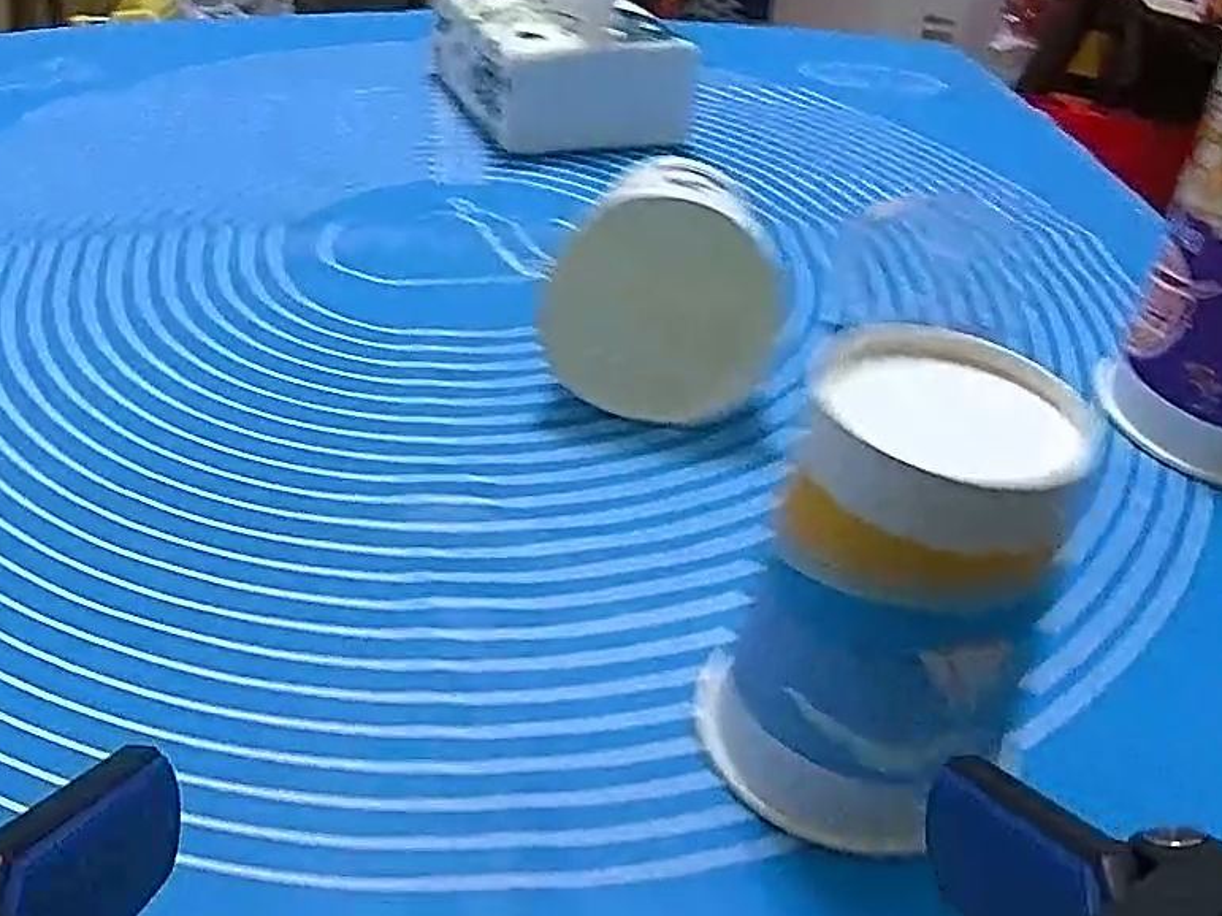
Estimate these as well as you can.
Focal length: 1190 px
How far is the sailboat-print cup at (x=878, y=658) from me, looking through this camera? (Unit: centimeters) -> 20 cm
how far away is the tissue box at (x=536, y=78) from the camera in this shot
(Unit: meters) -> 0.47 m
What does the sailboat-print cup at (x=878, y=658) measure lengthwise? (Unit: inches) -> 4 in
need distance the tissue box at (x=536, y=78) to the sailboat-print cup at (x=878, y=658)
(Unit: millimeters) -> 347 mm
